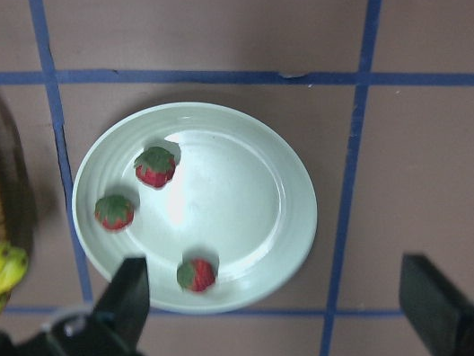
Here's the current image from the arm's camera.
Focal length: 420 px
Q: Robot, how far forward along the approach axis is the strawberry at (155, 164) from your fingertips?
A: roughly 15.8 centimeters
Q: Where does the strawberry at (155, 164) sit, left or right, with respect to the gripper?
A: left
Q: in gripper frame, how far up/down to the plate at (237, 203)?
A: down: 3.8 centimeters
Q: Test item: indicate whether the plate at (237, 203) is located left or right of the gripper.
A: left
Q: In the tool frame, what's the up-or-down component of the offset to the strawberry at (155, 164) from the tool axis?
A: up: 0.3 centimeters
